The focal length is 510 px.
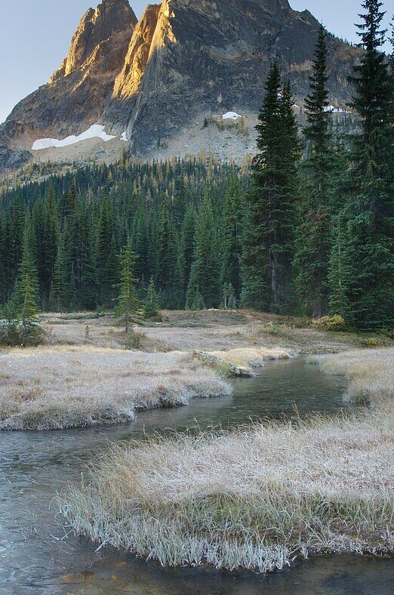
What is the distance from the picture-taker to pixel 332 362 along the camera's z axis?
28556mm

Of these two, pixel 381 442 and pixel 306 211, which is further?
pixel 306 211

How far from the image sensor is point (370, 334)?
36252 millimetres

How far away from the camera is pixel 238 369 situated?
84.7 ft

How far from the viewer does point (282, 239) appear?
46.8m

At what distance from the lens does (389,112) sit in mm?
35953

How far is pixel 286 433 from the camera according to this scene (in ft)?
36.7

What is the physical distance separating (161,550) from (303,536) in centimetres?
206

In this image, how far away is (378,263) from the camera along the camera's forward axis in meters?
34.7

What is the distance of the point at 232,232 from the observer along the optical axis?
69.1 meters

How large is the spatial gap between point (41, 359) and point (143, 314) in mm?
25345

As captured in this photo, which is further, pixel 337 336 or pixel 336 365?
pixel 337 336

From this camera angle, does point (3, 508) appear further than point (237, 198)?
No

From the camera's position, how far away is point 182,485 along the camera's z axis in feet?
26.8

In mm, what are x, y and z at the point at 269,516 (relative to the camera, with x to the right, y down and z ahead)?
(1045, 3169, 7564)

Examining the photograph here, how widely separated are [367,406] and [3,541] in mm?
12989

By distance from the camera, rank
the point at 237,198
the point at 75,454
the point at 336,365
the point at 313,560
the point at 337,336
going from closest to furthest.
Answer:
1. the point at 313,560
2. the point at 75,454
3. the point at 336,365
4. the point at 337,336
5. the point at 237,198

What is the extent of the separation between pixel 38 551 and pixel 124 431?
7.57 meters

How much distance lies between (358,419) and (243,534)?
7473 mm

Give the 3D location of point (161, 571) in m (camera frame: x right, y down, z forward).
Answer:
(-0.47, 3.61, 6.86)

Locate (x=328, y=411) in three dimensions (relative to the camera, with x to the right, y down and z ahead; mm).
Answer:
(4187, 3626, 16480)

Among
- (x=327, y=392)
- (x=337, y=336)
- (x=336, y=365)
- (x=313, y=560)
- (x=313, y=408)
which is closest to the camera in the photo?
(x=313, y=560)

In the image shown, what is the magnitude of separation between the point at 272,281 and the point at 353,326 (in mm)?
11071
